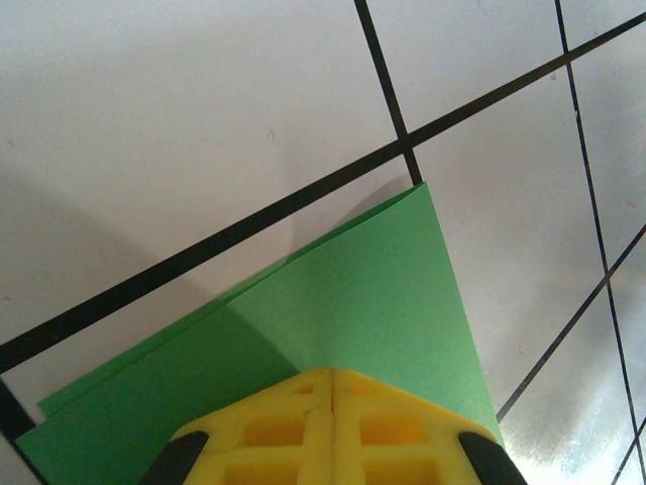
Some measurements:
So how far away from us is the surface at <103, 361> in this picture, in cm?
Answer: Approximately 6.9 cm.
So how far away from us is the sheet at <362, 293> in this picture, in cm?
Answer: Approximately 9.9 cm.
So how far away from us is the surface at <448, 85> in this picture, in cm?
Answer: Approximately 11.6 cm.
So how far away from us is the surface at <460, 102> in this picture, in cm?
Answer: Approximately 11.9 cm.
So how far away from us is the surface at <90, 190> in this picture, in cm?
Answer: Approximately 6.6 cm.
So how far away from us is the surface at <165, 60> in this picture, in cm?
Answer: Approximately 7.2 cm.
